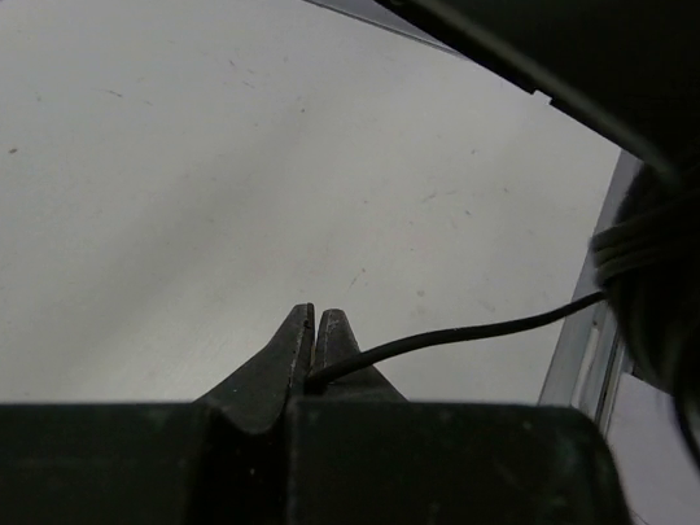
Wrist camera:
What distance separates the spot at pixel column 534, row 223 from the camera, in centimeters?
Roughly 45.1 cm.

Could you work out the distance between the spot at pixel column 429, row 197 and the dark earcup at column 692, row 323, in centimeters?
Roughly 39.3 cm.

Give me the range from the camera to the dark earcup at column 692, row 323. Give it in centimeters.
Roughly 7.0 cm.

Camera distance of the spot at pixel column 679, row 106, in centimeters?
Roughly 6.1 cm.

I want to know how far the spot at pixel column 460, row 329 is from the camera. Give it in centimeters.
Roughly 37.2 cm.

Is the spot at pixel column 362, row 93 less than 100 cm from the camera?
Yes.

